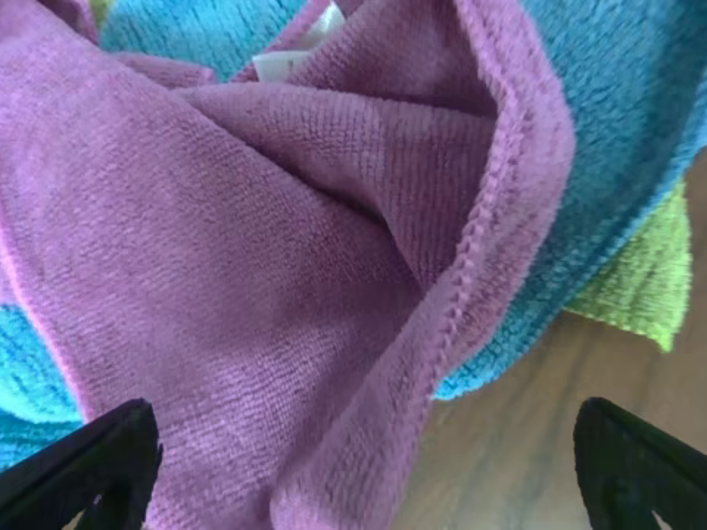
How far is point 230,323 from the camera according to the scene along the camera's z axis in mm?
131

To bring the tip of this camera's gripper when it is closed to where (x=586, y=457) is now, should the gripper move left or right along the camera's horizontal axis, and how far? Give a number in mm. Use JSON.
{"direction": "right", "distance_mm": 44}

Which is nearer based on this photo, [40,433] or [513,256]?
[513,256]

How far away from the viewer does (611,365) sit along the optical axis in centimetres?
13.9

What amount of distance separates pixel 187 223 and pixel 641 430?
11.3 cm

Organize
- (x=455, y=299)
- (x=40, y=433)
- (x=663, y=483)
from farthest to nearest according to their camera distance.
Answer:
(x=40, y=433) > (x=455, y=299) > (x=663, y=483)

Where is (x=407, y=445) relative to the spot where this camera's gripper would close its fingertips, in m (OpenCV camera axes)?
(0.010, 0.001, -0.001)

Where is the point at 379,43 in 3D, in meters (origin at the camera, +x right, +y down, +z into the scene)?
(0.006, -0.052, 0.112)

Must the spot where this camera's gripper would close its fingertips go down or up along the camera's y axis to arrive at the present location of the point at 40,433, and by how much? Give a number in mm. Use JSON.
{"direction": "down", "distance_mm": 24}

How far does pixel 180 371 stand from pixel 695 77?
13.9 centimetres

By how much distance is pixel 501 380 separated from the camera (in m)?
0.149

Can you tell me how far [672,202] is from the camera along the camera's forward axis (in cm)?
10.9

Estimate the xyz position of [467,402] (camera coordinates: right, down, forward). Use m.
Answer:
(0.036, 0.044, 0.152)

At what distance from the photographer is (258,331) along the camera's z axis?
131 mm

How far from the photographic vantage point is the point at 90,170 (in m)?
0.135

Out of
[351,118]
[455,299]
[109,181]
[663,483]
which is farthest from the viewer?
[109,181]

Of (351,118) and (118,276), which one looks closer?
(351,118)

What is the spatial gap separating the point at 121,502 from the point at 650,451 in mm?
88

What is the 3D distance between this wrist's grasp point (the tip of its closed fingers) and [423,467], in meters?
0.071

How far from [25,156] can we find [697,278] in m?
0.199

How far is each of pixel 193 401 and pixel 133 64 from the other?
111 mm

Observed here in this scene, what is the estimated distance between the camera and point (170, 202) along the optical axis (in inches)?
5.15

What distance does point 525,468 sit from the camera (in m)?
0.145

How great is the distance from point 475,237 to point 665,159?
4.6cm

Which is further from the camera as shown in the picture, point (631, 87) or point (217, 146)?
point (217, 146)

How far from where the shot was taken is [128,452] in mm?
85

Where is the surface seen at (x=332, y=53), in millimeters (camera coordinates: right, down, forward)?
(-5, -53, 119)
